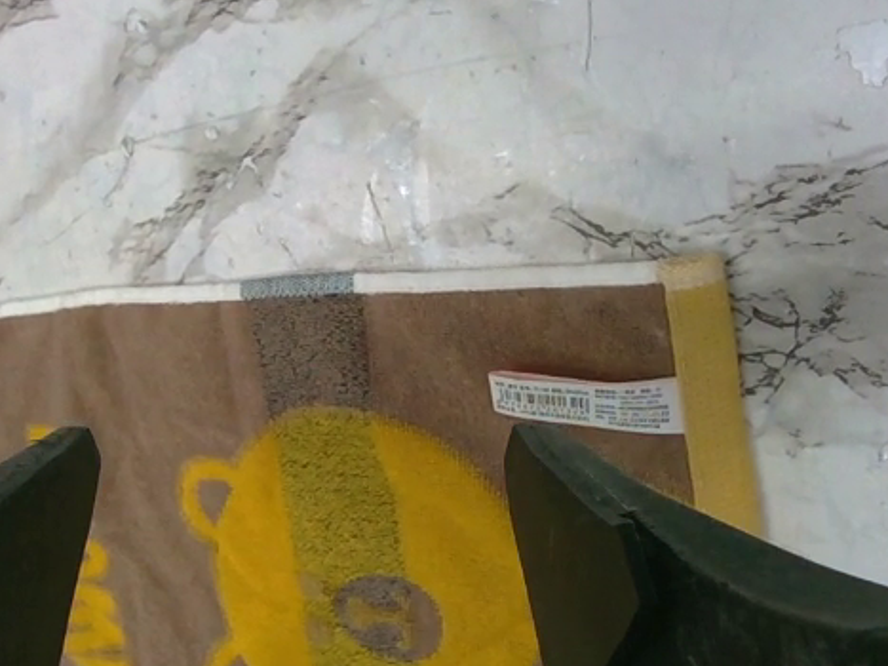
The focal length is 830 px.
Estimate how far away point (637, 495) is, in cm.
10.5
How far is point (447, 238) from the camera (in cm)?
26.1
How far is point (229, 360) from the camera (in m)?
0.32
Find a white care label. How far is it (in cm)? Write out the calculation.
Position in the image: (622, 408)
Endpoints: (492, 399), (680, 406)
Size in pixels = √((680 - 492)² + (406 - 399)²) = 188 px
Physical size ≈ 5.6 cm
Distance = focal length · physical size / size in pixels = 830 · 5.6 / 188 = 24.7 cm
